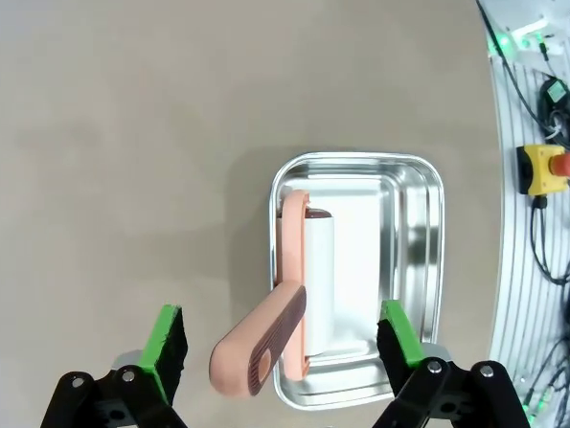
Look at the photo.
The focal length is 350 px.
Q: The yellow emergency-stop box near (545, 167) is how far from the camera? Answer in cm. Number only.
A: 43.0
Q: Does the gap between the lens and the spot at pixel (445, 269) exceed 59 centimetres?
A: no
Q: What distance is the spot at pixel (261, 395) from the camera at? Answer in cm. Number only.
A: 27.8
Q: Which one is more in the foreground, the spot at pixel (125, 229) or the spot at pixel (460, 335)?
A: spot at pixel (125, 229)
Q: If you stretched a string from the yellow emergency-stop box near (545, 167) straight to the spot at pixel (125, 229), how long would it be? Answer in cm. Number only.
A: 56.4
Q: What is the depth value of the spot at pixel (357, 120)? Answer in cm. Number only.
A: 27.9
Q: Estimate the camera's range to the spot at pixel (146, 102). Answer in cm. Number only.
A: 25.0
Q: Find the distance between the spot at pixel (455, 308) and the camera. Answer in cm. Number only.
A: 30.6
